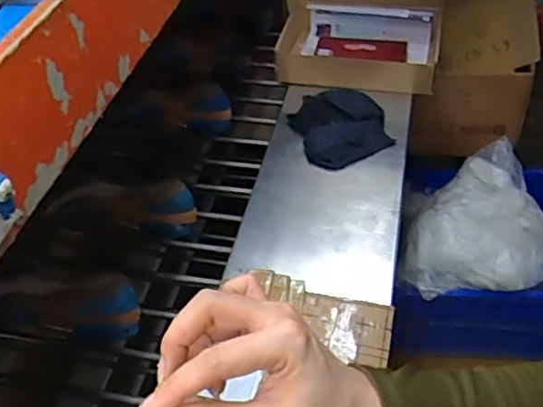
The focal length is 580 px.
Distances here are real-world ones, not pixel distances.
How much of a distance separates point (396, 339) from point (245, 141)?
28.11 inches

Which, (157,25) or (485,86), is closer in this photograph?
(157,25)

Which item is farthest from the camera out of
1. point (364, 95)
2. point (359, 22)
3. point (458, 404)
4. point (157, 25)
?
point (359, 22)

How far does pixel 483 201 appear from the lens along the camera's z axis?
1.344 meters

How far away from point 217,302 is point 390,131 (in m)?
0.790

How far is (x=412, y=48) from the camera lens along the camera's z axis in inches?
48.31

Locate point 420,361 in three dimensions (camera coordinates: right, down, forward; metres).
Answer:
(0.404, 0.428, 1.557)

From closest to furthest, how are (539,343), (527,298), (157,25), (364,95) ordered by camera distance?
(157,25) < (364,95) < (527,298) < (539,343)

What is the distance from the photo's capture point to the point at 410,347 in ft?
5.029

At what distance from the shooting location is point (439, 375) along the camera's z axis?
37.3cm

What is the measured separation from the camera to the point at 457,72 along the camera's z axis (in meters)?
1.381

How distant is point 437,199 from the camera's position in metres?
1.403

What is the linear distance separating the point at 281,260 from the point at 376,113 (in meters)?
0.351

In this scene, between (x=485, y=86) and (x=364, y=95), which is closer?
(x=364, y=95)

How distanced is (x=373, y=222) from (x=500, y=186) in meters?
0.613

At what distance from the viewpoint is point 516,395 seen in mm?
379

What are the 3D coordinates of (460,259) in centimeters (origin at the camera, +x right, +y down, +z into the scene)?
(43.1, 12.7, 130.5)

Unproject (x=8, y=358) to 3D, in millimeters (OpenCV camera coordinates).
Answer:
(-445, 264, 1012)

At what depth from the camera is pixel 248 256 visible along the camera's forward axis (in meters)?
0.858

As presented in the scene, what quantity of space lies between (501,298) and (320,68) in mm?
693

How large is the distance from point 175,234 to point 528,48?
40.73 inches

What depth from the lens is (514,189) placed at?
135.3 centimetres

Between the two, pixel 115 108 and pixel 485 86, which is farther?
pixel 485 86
